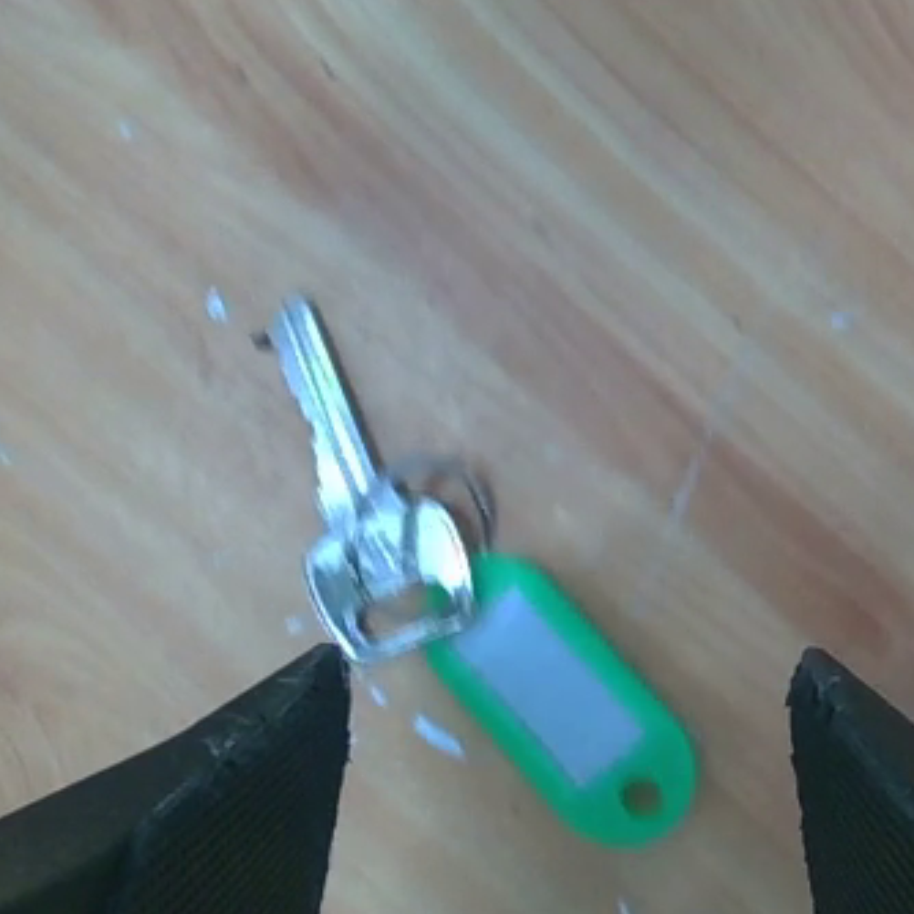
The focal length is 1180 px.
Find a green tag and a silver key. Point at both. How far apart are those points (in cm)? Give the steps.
Green tag: pixel (532, 669), depth ≈ 16.9 cm
Silver key: pixel (387, 559), depth ≈ 17.0 cm
Offset across the image ≈ 2.6 cm
Depth offset = 17.0 − 16.9 = 0.1 cm
Distance = √(offset across the image² + depth offset²) = √(2.6² + 0.1²) = 2.6 cm
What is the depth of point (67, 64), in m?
0.168
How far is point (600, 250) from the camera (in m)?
0.167
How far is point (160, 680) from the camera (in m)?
0.175
